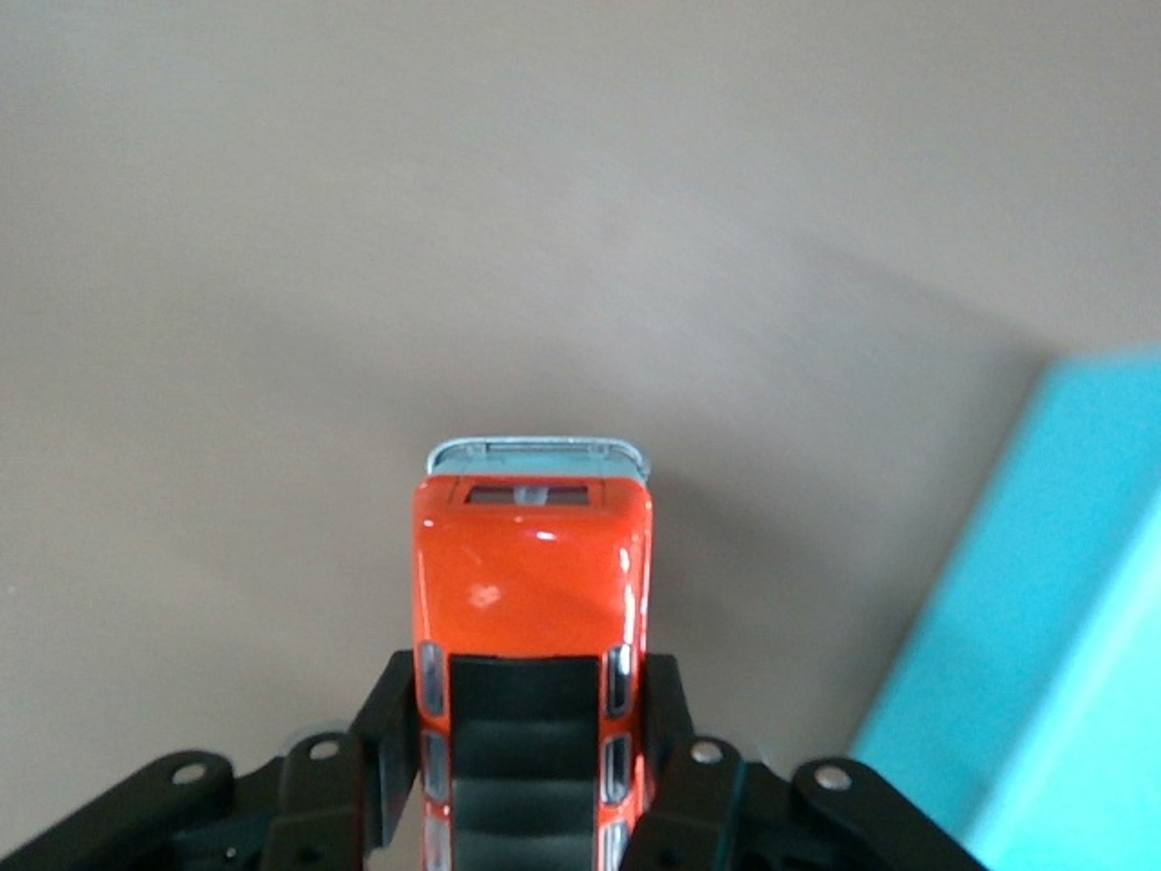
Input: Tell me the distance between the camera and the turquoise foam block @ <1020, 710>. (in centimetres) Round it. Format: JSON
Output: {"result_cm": 21}
